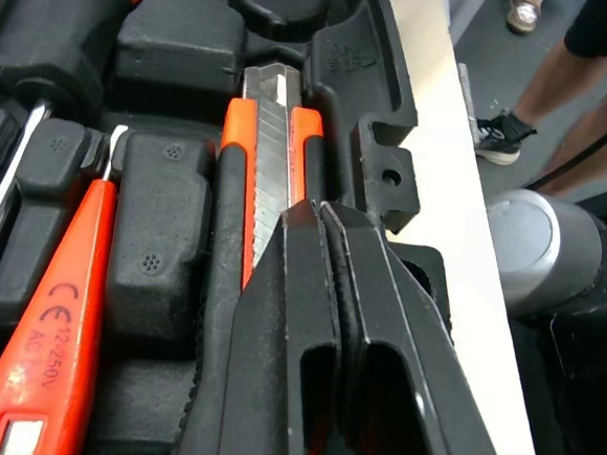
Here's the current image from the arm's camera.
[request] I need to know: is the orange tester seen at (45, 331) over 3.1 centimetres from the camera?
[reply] Yes.
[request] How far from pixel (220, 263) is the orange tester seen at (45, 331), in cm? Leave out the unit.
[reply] 3.4
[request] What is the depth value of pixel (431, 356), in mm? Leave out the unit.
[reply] 57
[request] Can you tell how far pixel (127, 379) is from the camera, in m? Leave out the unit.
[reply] 0.086
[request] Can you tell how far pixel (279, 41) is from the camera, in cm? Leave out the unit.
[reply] 13.9
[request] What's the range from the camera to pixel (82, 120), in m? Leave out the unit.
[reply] 0.115
